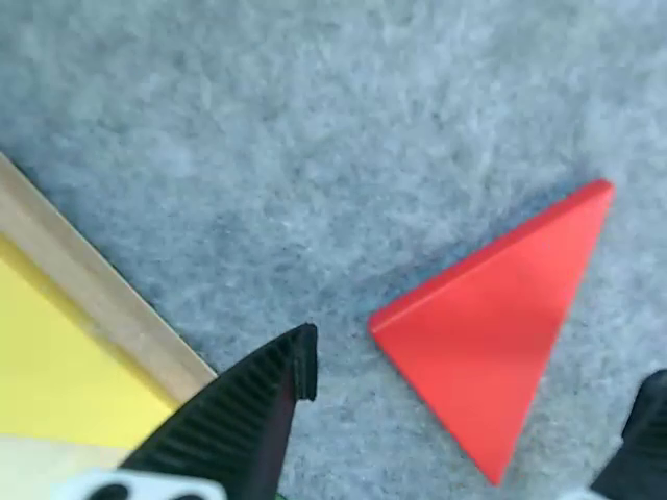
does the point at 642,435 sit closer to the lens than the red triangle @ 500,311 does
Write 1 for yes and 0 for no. 1
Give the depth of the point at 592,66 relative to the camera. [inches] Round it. 4 in.
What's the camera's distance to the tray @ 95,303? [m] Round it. 0.12 m.
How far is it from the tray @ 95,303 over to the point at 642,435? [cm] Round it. 13 cm.
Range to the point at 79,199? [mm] 122 mm.
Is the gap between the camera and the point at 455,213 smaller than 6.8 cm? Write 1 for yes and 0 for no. 0
